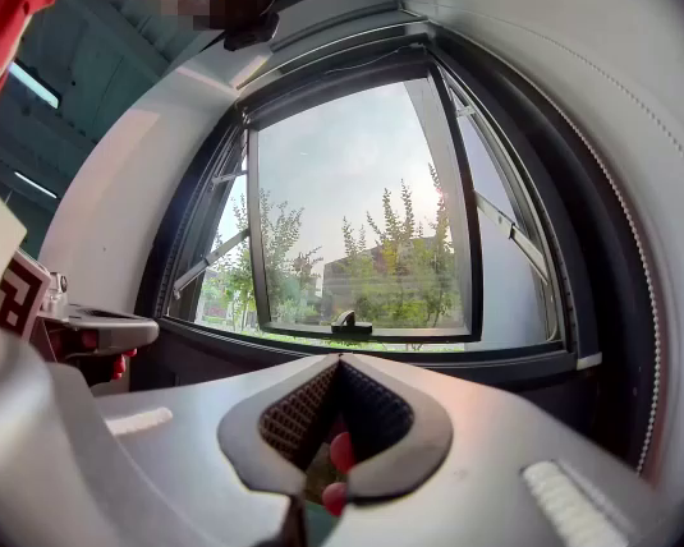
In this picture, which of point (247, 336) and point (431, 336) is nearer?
point (247, 336)

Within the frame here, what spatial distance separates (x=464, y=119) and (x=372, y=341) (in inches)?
24.06

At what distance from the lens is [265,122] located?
57.3 cm

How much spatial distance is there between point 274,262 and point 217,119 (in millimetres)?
547

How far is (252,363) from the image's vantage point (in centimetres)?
21.0

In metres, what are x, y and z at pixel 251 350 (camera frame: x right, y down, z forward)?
(-0.105, 0.092, 0.210)

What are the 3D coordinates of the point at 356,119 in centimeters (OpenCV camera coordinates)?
(4.5, -46.6, 49.1)

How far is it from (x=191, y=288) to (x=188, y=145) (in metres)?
0.414

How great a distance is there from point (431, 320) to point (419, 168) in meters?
0.408

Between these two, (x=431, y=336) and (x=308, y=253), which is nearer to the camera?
(x=431, y=336)

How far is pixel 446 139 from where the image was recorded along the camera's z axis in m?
0.412

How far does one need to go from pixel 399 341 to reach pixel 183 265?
23.36 inches

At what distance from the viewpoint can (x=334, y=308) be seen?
0.586m

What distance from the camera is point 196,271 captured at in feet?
1.479

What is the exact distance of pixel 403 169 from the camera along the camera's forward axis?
47.2 cm

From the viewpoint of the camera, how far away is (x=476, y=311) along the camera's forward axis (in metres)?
0.418

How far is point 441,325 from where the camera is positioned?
48.5cm

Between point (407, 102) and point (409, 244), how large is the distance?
42.6 centimetres

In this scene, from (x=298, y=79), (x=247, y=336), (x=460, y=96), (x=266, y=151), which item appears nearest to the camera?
(x=247, y=336)

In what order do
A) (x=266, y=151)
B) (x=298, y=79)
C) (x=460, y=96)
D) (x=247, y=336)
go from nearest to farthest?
(x=247, y=336) → (x=460, y=96) → (x=298, y=79) → (x=266, y=151)

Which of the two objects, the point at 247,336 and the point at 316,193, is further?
the point at 316,193

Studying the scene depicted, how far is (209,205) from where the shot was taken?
19.16 inches

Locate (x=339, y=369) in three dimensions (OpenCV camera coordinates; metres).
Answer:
(-0.001, 0.052, 0.100)
